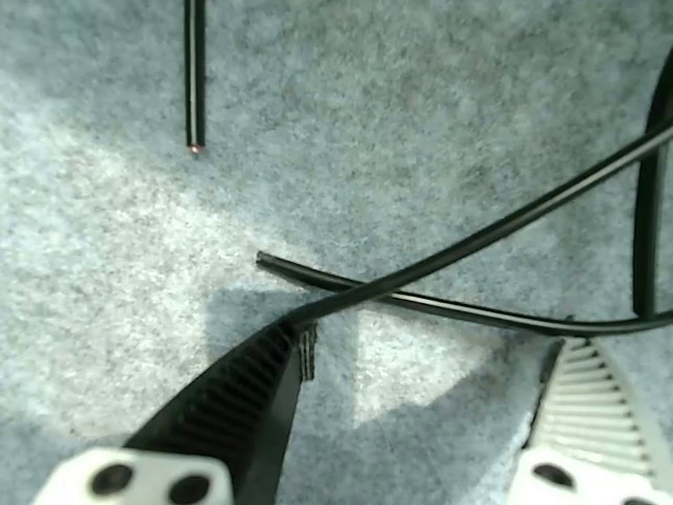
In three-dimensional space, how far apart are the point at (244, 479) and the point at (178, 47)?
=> Best guess: 9 cm.
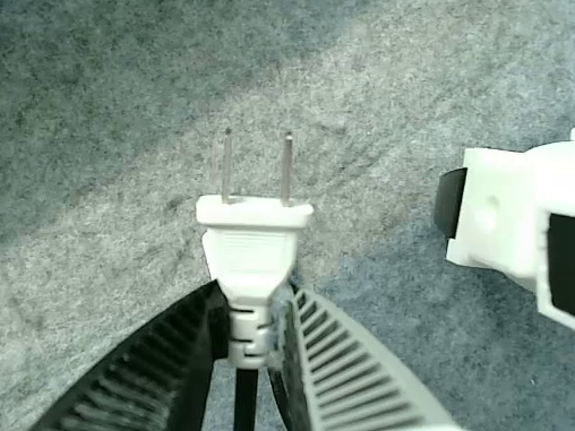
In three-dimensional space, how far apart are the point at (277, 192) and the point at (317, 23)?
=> Best guess: 8 cm.
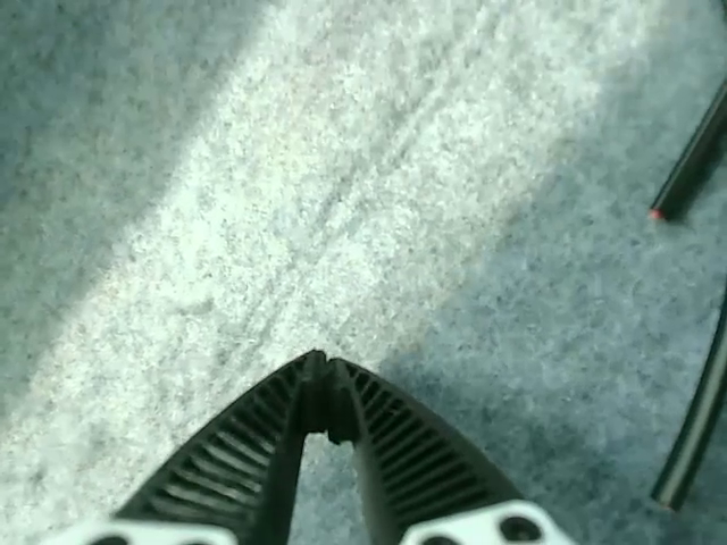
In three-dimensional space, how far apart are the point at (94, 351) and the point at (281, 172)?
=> Best guess: 9 cm.
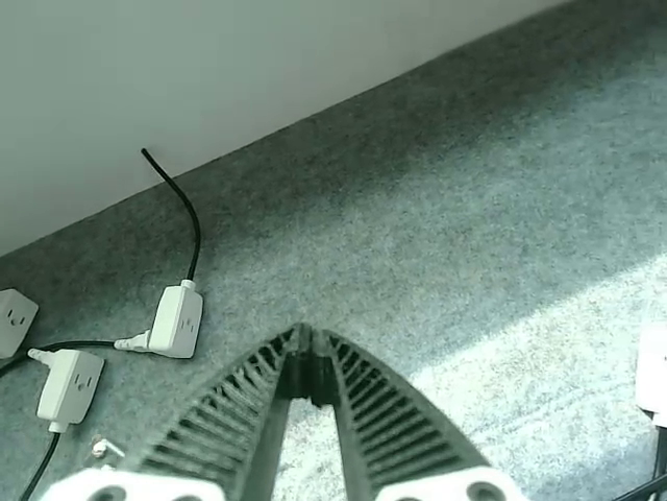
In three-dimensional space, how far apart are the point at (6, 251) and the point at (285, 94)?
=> Best guess: 29 cm.
